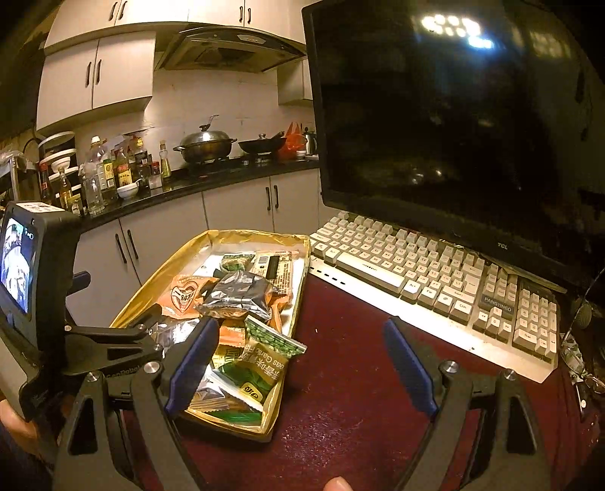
Find the distance between the spot at (182,423) and the camera.
13.9 centimeters
What depth would a depth sensor at the camera report for the spot at (276,138)?
127.8 centimeters
What is the direct line distance between the spot at (276,138) and the spot at (455,112)?
122.2 centimeters
Which is at a greater distance from the camera, the spot at (455,112) or the spot at (308,193)?
The spot at (308,193)
Distance between the spot at (211,403) and the spot at (182,423) please
4.6 centimeters
how far past the spot at (211,403) is the spot at (126,204), depth-wise
56.9 centimeters
i need the depth for the spot at (259,369)
15.4 centimeters
Judging from the image, how far is the spot at (308,193) from the spot at (126,204)?
103.1 centimeters
